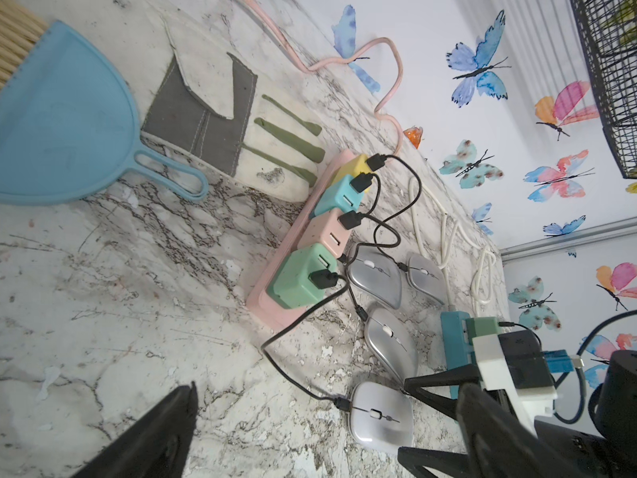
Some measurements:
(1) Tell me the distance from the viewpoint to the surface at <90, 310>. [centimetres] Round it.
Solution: ~17 centimeters
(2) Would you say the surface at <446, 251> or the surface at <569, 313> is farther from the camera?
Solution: The surface at <569, 313>
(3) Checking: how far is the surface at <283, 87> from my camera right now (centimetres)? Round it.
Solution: ~34 centimeters
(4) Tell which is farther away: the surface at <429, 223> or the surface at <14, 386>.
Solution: The surface at <429, 223>
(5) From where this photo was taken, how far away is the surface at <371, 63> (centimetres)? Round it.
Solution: ~49 centimeters
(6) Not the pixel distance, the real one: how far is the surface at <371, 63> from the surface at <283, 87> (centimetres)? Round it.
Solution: ~24 centimeters
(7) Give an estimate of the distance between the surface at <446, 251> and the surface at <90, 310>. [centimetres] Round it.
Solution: ~53 centimeters
